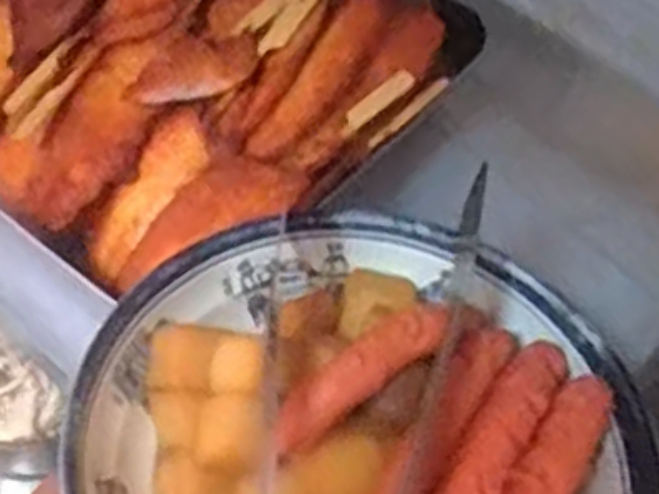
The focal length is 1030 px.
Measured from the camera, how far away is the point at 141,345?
1.325 feet

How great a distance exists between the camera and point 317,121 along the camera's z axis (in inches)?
19.33

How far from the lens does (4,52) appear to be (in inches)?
19.07

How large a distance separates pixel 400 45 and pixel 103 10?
0.141 meters

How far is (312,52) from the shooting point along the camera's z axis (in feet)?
1.632

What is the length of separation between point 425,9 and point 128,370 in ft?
0.771

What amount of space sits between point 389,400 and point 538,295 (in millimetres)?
79

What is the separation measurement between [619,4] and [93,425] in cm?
27.3

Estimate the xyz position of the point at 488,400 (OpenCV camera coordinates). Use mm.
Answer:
(57, 57, 391)

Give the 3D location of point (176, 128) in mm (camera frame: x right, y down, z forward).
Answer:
(-71, -55, 482)

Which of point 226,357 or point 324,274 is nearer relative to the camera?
point 226,357

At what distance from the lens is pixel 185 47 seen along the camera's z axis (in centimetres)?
49.6

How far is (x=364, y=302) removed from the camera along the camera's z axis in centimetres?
42.5

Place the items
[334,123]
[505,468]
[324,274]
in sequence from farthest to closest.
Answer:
1. [334,123]
2. [324,274]
3. [505,468]

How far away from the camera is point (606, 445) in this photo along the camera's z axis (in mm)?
409

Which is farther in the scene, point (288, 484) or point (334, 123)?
point (334, 123)

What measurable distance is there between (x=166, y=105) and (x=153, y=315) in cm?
12.1

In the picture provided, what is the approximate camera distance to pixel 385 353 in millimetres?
386

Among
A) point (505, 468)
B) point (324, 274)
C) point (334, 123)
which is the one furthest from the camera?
point (334, 123)

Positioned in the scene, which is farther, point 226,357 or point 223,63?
point 223,63

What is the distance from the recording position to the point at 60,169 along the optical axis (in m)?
0.473

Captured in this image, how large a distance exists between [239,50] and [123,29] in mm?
57

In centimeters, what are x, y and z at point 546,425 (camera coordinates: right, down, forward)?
(7.6, 6.4, 38.6)
